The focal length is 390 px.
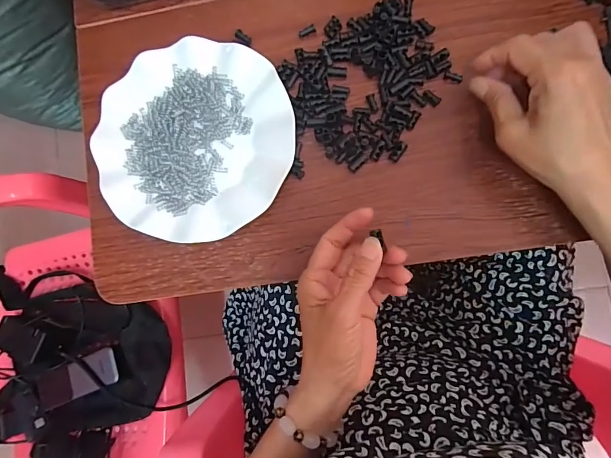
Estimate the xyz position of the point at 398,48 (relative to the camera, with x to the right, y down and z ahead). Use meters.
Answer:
(0.086, -0.167, 0.361)

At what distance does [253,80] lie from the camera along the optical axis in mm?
363

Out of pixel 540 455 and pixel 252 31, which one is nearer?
pixel 540 455

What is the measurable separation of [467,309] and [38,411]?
61.6 centimetres

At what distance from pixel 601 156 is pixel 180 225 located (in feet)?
1.09

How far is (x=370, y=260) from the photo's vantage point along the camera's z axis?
287 millimetres

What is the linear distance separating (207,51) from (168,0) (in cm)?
9.2

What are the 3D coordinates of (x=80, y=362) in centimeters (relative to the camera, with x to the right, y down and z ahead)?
(-32.7, 19.4, 57.4)

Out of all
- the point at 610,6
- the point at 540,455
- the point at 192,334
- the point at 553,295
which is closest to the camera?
the point at 540,455

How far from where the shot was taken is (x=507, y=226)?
349 mm

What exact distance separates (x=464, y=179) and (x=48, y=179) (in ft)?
1.55

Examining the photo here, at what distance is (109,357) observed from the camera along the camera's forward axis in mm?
565

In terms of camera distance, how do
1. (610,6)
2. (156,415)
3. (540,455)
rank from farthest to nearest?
(156,415) → (610,6) → (540,455)

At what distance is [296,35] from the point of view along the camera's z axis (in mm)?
378

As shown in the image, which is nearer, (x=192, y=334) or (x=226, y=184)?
(x=226, y=184)

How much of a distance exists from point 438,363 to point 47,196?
1.637 feet

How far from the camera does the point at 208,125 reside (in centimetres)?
37.3

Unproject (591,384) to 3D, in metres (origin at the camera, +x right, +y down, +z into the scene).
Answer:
(0.297, 0.162, 0.411)

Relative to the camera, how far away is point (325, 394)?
0.29 m

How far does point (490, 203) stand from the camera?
351mm

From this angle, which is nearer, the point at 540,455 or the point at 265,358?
the point at 540,455

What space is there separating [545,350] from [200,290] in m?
0.36

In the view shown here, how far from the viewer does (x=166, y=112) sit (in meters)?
0.37
